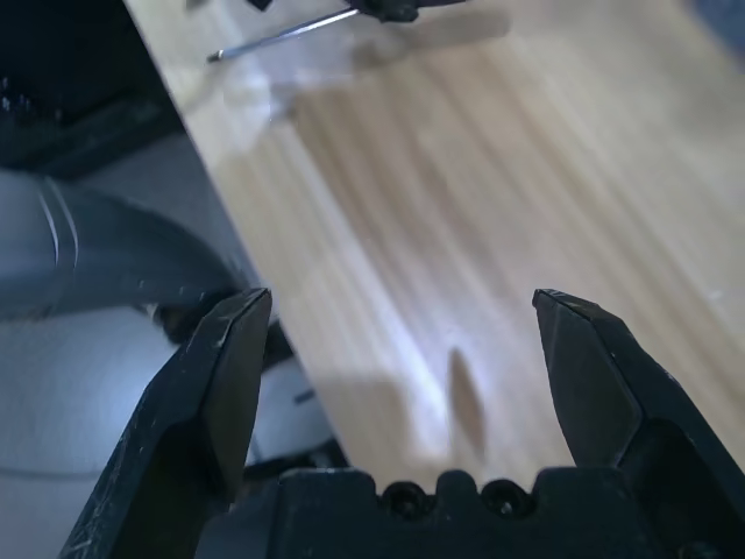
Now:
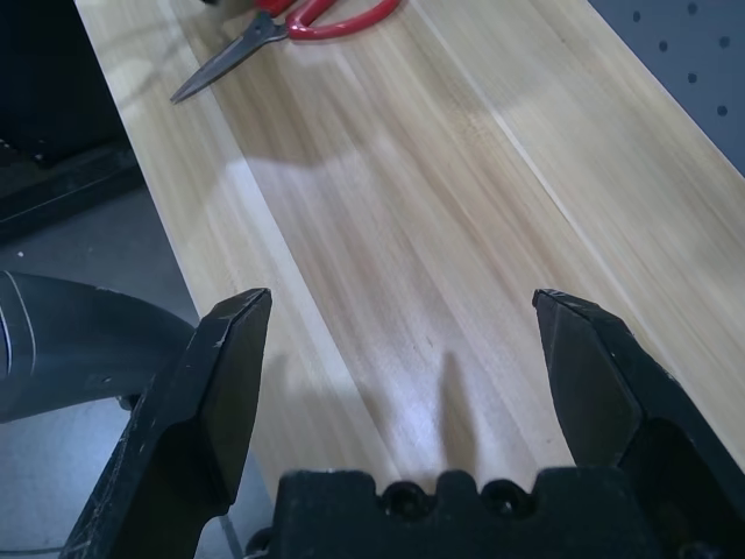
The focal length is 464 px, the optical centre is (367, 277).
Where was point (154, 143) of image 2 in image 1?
[171, 49]
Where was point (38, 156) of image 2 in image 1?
[58, 113]
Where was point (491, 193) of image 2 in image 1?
[481, 78]
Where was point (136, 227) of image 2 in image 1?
[155, 180]
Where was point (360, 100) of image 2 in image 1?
out of view
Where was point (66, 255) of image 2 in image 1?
hidden
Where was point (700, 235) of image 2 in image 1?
[676, 106]
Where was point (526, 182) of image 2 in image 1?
[513, 66]
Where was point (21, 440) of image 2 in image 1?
[64, 380]
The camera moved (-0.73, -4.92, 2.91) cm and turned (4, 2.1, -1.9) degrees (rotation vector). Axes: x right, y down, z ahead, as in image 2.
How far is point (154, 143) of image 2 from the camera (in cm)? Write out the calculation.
Match in image 1: (171, 49)
Lens distortion: small
With the camera's turn undone = (171, 49) rotated by (-4, -2.1, 1.9) degrees = (164, 78)
Disparity in y = 78 − 143 = -65 px
Pixels from centre = 78 − 277 = -199 px
Depth = (focal length × move down − pixels from centre × move ahead) / disparity = (464 × (-4.92) − (-199) × 2.91) / (-65) = (-2282.88 − (-579.09)) / (-65) = -1703.79 / (-65) = 26.2 cm
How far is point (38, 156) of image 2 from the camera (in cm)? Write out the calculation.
Match in image 1: (58, 113)
Lens distortion: small
With the camera's turn undone = (58, 113) rotated by (-4, -2.1, 1.9) degrees = (45, 135)
Disparity in y = 135 − 156 = -21 px
Pixels from centre = 135 − 277 = -142 px
Depth = (focal length × move down − pixels from centre × move ahead) / disparity = (464 × (-4.92) − (-142) × 2.91) / (-21) = (-2282.88 − (-413.22)) / (-21) = -1869.66 / (-21) = 89.0 cm
